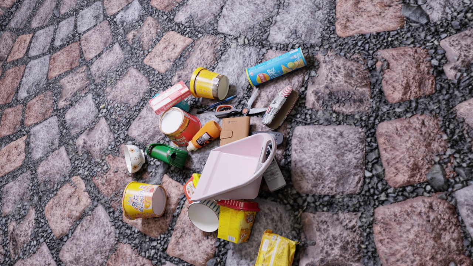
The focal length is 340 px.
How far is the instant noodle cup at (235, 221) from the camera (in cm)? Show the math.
Edge pixels: (238, 199), (238, 243)
Physical span across the line of sight ≈ 13.6 cm
Span in the image = 243 - 199 = 44 px
Depth = focal length × physical span / span in the image = 340 × 13.6 / 44 = 105.1 cm
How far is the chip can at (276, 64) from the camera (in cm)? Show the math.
Edge pixels: (247, 78), (304, 56)
Physical span across the line of sight ≈ 21.9 cm
Span in the image = √((304 - 247)² + (78 - 56)²) = 61 px
Depth = focal length × physical span / span in the image = 340 × 21.9 / 61 = 122.1 cm
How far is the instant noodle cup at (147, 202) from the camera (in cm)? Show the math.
Edge pixels: (122, 199), (166, 199)
Physical span across the line of sight ≈ 15.8 cm
Span in the image = 166 - 122 = 44 px
Depth = focal length × physical span / span in the image = 340 × 15.8 / 44 = 122.1 cm
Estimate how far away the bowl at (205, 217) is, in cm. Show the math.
Edge pixels: (207, 199), (207, 232)
Physical span across the line of sight ≈ 10.6 cm
Span in the image = 232 - 199 = 33 px
Depth = focal length × physical span / span in the image = 340 × 10.6 / 33 = 109.2 cm
